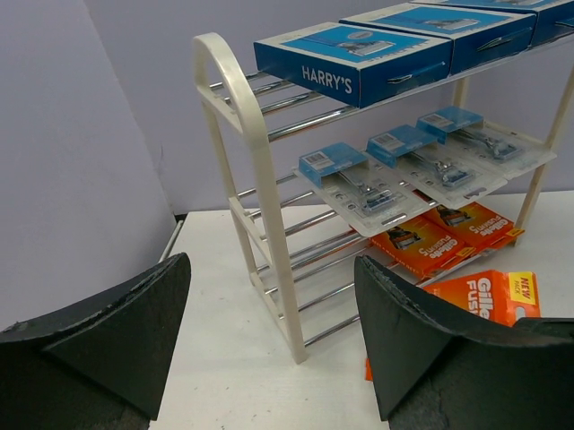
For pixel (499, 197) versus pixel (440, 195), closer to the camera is pixel (440, 195).
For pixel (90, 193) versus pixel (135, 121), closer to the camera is pixel (90, 193).
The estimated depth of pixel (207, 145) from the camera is 72.7 centimeters.
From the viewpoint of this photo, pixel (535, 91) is 61.0 centimeters away.
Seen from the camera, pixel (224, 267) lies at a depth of 67.7 centimeters.
